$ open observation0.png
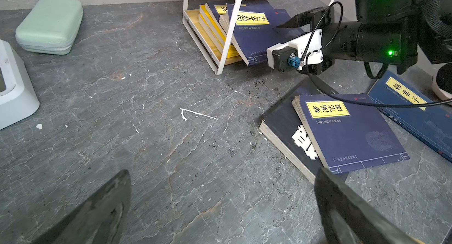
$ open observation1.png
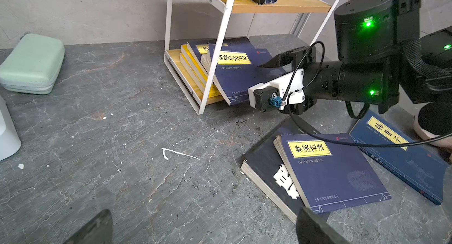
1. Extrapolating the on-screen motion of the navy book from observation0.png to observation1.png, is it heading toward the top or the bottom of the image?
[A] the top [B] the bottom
B
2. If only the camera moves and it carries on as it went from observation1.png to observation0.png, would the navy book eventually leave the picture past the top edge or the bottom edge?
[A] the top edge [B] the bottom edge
A
